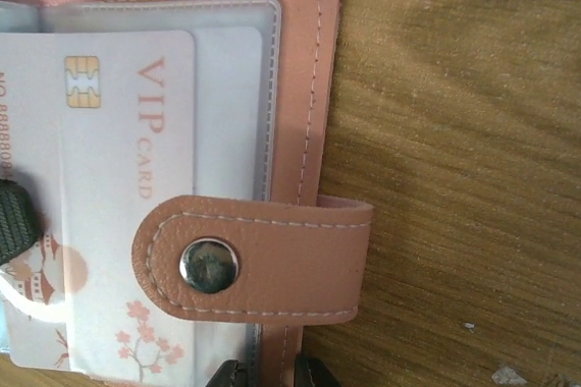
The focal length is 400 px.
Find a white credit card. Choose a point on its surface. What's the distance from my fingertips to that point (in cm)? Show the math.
Where the fingertips would meet: at (272, 382), depth ≈ 9.6 cm
White credit card: at (89, 111), depth ≈ 9.1 cm
Ahead = object depth - fingertip depth = 9.1 - 9.6 = -0.5 cm
Right of the fingertips ≈ -4.2 cm
Down from the fingertips ≈ -6.4 cm
Total distance = √(ahead² + right² + down²) = √((-0.5)² + (-4.2)² + (-6.4)²) = 7.7 cm
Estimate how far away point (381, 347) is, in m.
0.088
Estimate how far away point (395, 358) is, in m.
0.088
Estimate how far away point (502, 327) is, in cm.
7.9
